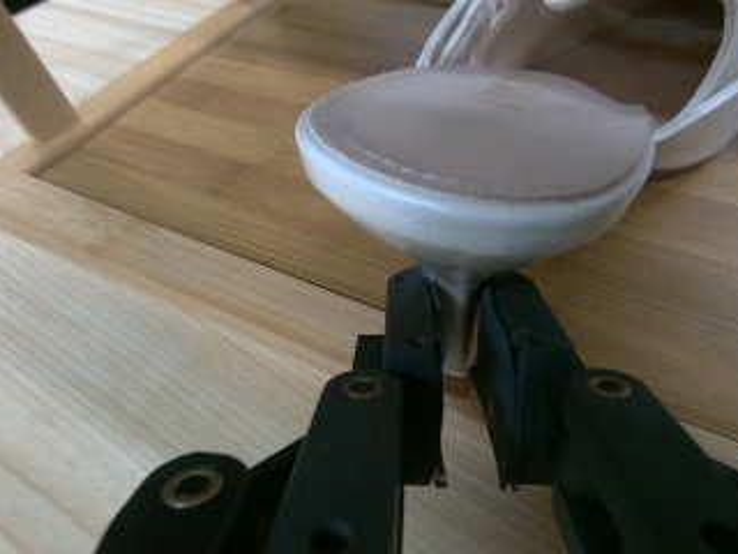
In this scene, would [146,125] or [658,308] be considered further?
[146,125]

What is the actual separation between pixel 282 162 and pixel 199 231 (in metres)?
0.041

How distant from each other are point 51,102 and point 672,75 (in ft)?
0.798

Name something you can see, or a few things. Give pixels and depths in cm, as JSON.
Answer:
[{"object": "shelf", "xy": [211, 162], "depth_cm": 19.7}]

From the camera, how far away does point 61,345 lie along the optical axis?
0.519 ft

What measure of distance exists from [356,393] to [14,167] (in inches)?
8.04

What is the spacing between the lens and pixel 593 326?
12.8 centimetres

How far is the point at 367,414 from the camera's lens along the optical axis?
0.209 ft

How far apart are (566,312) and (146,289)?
130 mm

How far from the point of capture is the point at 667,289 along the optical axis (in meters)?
0.131

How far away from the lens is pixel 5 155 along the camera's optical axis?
215 mm

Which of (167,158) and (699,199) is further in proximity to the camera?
(167,158)

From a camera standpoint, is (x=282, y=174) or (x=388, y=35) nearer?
(x=282, y=174)

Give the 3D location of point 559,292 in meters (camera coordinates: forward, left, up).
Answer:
(0.137, -0.054, -0.004)

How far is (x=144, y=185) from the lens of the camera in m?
0.195

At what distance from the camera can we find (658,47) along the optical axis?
18.9 centimetres

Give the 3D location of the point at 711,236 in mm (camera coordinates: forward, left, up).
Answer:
(139, -101, 12)

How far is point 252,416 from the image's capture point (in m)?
0.133
